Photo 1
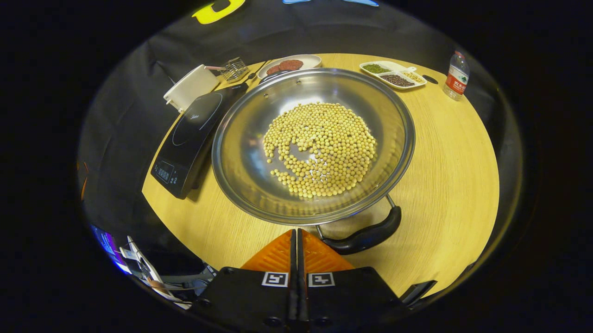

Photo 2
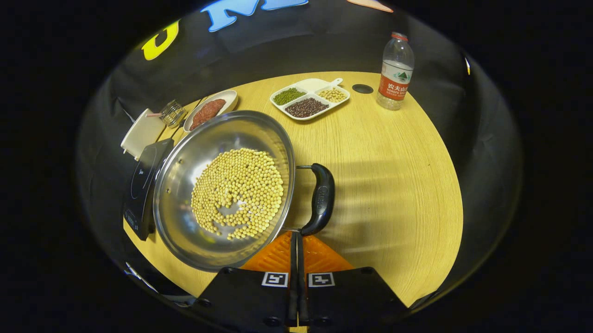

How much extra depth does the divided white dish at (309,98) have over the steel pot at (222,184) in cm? 7.1 centimeters
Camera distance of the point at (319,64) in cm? 37.7 centimeters
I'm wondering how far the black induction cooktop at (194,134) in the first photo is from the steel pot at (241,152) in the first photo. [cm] 17.1 centimeters
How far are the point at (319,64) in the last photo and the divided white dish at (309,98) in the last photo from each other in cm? 24.2 centimeters
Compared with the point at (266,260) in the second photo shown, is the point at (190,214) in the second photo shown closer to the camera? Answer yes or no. no
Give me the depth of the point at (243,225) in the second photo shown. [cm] 18.6 centimeters
